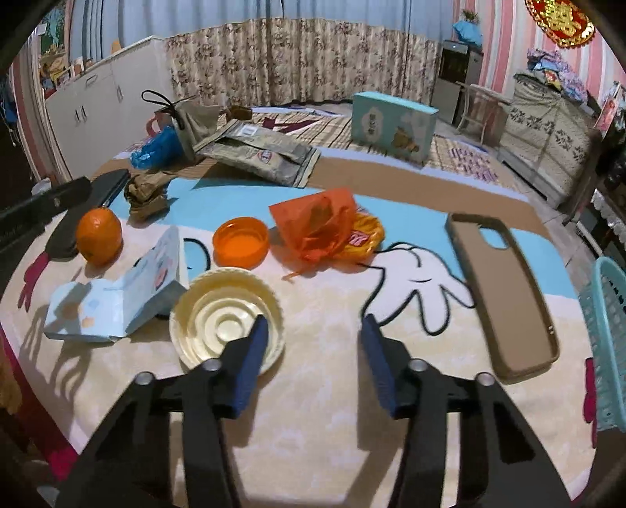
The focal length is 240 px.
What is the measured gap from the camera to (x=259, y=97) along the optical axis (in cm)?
186.7

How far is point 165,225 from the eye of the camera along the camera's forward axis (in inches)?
7.31

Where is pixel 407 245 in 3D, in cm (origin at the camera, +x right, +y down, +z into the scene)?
(7.1, -0.8, 17.4)

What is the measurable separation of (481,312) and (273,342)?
0.436 ft

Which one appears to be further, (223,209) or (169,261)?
(223,209)

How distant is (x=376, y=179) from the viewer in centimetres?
23.7

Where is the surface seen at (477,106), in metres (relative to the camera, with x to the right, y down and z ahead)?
(1.718, -1.573, 1.722)

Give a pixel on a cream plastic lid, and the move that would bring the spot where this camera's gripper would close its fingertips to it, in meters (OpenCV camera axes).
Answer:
[227,317], offset (-0.049, -0.003, -0.005)

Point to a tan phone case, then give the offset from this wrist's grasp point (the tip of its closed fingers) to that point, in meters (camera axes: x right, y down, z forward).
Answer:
[503,293], offset (0.141, -0.009, 0.010)

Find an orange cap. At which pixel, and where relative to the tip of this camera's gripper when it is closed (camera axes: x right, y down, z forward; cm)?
(241, 242), offset (-5.3, -4.6, 3.7)

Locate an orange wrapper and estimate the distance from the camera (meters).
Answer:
[327,231], 0.153 meters

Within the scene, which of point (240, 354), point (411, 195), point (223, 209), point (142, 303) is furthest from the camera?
point (411, 195)

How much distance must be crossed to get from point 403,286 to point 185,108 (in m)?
0.296

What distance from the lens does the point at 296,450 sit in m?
0.084

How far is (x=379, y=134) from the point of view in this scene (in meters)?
0.281

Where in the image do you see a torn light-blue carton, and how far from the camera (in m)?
(117, 301), 0.129 m

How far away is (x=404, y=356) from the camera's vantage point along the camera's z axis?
80 mm

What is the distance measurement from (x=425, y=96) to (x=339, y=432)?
318.3 cm

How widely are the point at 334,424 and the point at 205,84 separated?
2.413 metres

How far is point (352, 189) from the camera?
0.725 feet

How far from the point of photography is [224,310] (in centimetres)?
12.5

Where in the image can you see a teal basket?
(607, 344)

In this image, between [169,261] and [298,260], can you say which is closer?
[169,261]
